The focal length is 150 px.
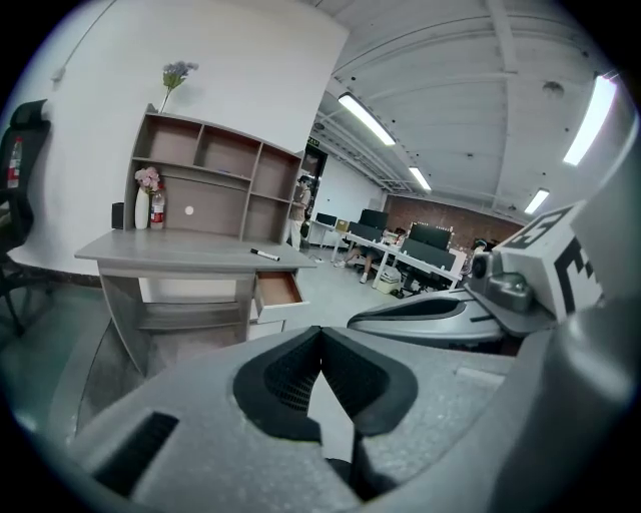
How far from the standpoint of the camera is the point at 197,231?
712 millimetres

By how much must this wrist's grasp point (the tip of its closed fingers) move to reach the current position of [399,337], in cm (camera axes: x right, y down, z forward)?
(4.1, -0.1, -2.8)

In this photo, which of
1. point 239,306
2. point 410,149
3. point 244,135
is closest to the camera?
point 244,135

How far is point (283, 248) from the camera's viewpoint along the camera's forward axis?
0.878 m

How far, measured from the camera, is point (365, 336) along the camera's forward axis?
0.090m

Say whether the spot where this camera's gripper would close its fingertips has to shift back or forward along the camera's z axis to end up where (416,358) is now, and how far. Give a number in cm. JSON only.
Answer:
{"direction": "back", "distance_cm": 5.6}

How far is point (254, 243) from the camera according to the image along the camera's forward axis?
805mm

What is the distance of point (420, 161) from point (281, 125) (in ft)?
12.199

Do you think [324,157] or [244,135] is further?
[324,157]

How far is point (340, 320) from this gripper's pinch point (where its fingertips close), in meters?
1.527

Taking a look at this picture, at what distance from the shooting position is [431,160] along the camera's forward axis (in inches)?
106.25

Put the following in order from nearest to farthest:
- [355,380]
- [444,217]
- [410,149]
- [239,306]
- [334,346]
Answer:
[355,380], [334,346], [239,306], [410,149], [444,217]

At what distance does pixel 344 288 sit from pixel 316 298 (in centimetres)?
62.9

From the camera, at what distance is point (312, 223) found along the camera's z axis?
4.109 meters

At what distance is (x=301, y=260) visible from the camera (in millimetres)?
769

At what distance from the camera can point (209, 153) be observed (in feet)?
2.037

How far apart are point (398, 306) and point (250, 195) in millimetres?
955

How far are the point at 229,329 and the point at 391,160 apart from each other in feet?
15.477

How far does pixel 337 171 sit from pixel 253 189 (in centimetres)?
412.5

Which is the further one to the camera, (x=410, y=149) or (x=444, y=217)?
(x=444, y=217)

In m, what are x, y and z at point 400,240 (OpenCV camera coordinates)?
(1.340, -0.225, 2.391)

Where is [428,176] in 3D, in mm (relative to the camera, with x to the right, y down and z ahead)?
(3012, -2182, 3464)

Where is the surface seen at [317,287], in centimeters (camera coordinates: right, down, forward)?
(-4.3, 46.2, 208.9)

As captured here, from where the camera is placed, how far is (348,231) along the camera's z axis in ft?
10.413

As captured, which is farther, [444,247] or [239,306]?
[444,247]

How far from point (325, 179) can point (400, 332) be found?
462.7 centimetres

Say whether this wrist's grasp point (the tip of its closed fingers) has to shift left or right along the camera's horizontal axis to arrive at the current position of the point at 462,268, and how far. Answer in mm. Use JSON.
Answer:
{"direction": "right", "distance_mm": 1949}
